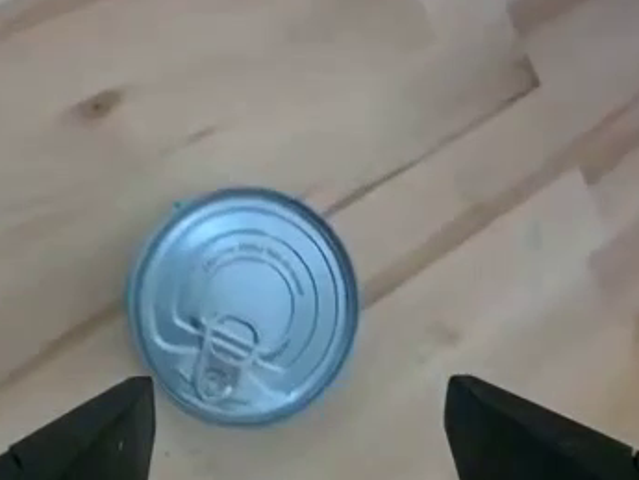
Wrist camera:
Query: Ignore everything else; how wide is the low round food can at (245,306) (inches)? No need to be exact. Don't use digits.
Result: three inches
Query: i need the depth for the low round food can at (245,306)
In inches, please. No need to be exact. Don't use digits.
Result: nine inches
